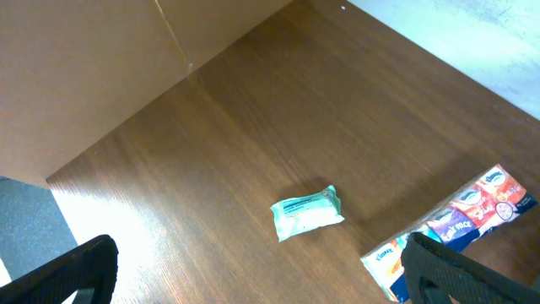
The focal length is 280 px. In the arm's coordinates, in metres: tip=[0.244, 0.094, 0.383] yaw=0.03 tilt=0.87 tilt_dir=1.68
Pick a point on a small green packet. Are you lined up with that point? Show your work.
Small green packet: at (305, 214)
Spot straight below the gripper: (290, 268)
Offset right in the image ≈ 0.026 m
Offset up in the image ≈ 0.081 m
Image right, in the arm's axes = (cos(yaw), sin(yaw)) = (cos(0.03), sin(0.03)) = (1.000, 0.030)
Image up, in the arm's axes = (-sin(yaw), cos(yaw)) = (-0.030, 1.000)
Move = offset right × image right + offset up × image up = 0.026 × (1.000, 0.030) + 0.081 × (-0.030, 1.000) = (0.024, 0.082) m
Target = tip + move = (0.244, 0.094) + (0.024, 0.082) = (0.268, 0.176) m
Distance to move = √(0.024² + 0.082²) = 0.085 m
Lined up (within 0.02 m)? 0.085 ≥ 0.02, so no
